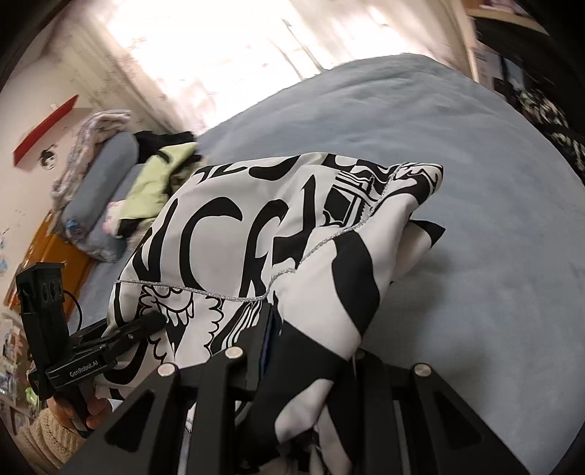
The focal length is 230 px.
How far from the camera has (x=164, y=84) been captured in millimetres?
935

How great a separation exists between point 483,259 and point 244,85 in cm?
136.6

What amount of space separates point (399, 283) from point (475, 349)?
113 mm

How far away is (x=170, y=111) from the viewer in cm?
111.2

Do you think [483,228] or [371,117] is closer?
[483,228]

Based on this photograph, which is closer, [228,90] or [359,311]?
[359,311]

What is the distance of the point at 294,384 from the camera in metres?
0.063

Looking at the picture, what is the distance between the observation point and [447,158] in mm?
278

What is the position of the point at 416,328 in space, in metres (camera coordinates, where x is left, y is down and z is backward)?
(-0.119, 0.075, -0.186)

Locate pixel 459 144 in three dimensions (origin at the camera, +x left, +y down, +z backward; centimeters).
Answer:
(-28.8, -18.8, -27.9)

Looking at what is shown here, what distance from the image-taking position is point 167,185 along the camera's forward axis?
1.591 feet

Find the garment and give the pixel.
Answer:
(238, 227)

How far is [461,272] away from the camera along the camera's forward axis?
0.620 ft

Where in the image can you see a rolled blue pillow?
[98, 190]

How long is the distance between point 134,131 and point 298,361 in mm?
1909

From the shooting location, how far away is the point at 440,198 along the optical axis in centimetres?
25.0

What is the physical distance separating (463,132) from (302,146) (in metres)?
0.364

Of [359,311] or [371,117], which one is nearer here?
[359,311]

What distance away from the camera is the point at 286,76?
95.1 cm
